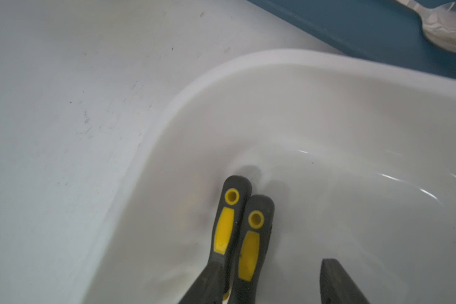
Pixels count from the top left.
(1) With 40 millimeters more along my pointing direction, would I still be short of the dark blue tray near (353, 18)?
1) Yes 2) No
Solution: 1
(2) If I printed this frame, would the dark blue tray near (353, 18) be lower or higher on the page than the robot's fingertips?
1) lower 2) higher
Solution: 2
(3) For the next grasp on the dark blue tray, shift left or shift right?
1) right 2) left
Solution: 1
